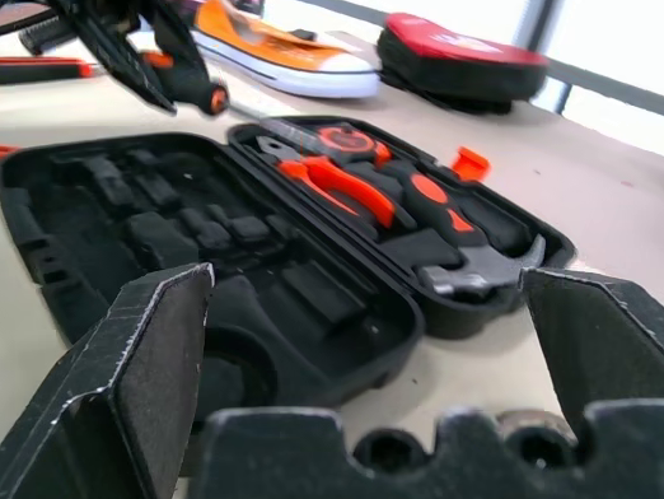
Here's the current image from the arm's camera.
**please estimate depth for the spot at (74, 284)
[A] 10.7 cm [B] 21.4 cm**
[B] 21.4 cm

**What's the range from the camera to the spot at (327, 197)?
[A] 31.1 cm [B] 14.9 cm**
[A] 31.1 cm

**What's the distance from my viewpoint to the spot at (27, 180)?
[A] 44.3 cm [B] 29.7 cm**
[B] 29.7 cm

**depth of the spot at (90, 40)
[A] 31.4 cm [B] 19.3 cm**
[A] 31.4 cm

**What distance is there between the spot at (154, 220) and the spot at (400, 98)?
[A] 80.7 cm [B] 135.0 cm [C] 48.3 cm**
[C] 48.3 cm

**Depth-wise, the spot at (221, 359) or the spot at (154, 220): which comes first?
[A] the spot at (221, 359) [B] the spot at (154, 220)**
[A] the spot at (221, 359)

